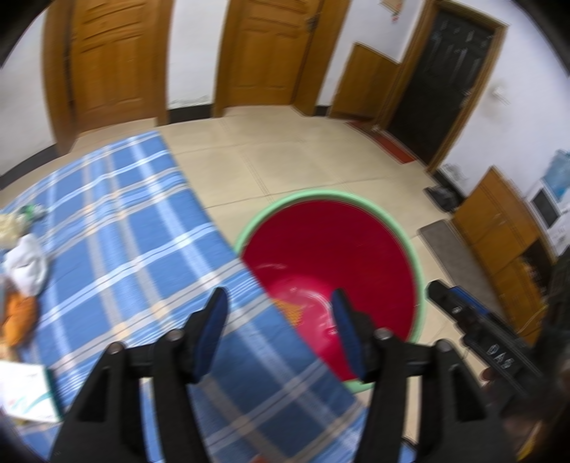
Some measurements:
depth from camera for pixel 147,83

In camera coordinates, pixel 147,83 has a depth of 1.13 meters.

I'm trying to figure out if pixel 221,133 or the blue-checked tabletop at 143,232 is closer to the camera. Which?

Pixel 221,133 and the blue-checked tabletop at 143,232 differ in depth, and the closer of them is the blue-checked tabletop at 143,232.

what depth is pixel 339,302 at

The z-distance from the camera to pixel 339,302 is 0.10 meters.

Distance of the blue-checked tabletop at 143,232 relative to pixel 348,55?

The distance separating pixel 348,55 and the blue-checked tabletop at 143,232 is roughly 2.19 meters.

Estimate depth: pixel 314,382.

The camera sees pixel 314,382 at a depth of 0.13 meters.

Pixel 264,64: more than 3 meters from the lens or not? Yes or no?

No

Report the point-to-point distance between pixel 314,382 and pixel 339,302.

The real-world distance between pixel 314,382 and pixel 339,302 is approximately 0.08 meters.

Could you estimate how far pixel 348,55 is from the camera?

From the lens, pixel 348,55 is about 1.42 meters away.

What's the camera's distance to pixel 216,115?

Pixel 216,115 sits 1.48 meters from the camera.

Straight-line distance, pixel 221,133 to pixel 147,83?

Measured point to point, pixel 221,133 and pixel 147,83 are 0.79 meters apart.

